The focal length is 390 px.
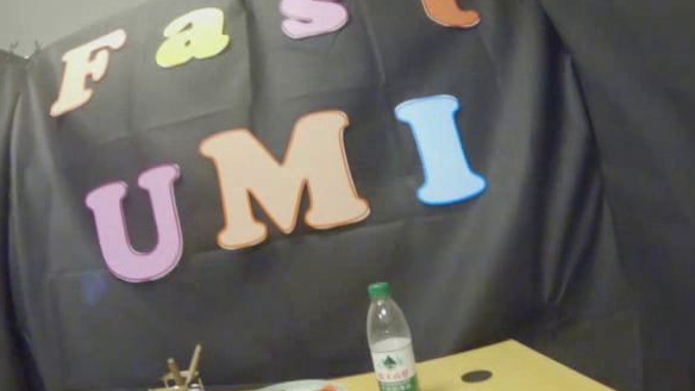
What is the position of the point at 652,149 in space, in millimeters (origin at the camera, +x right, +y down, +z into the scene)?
(648, -155, 654)

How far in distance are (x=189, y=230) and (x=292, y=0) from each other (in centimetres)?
86.7

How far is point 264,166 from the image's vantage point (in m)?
0.96

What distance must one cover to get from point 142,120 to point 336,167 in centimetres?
60.1

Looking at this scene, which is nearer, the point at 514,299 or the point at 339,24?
the point at 514,299

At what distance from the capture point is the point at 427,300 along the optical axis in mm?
847

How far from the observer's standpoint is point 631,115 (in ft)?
2.32

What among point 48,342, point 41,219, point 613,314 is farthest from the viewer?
point 41,219

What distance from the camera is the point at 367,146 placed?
38.32 inches

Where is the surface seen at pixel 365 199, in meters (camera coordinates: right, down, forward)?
(0.044, 0.010, 0.939)

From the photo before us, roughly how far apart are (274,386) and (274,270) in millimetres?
333

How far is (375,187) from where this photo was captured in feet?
3.10

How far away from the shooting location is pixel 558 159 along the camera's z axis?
845 millimetres

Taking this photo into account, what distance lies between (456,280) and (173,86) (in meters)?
0.99

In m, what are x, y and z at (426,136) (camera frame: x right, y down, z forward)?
(0.194, -0.174, 0.957)

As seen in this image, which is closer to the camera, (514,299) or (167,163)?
(514,299)

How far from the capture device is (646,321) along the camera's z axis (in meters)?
0.63

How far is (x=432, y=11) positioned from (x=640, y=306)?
3.549ft

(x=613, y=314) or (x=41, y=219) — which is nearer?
(x=613, y=314)

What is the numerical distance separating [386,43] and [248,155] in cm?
52.8

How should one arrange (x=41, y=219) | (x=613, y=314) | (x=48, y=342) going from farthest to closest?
(x=41, y=219) > (x=48, y=342) > (x=613, y=314)

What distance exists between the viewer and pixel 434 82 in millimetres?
1009

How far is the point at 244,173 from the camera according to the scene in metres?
0.96
